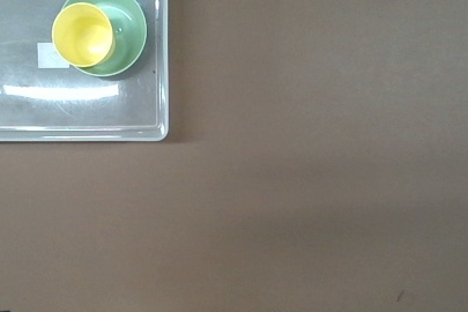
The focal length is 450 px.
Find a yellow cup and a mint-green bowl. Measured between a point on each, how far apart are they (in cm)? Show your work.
Yellow cup: pixel (82, 34), depth ≈ 54.6 cm
Mint-green bowl: pixel (124, 10), depth ≈ 61.6 cm
Difference across the image ≈ 6.9 cm
Depth difference = 61.6 - 54.6 = 7.0 cm
Distance = √(difference across the image² + depth difference²) = √(6.9² + 7.0²) = 9.8 cm
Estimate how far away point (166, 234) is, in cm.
66.4
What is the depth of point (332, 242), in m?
0.667
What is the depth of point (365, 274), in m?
0.674
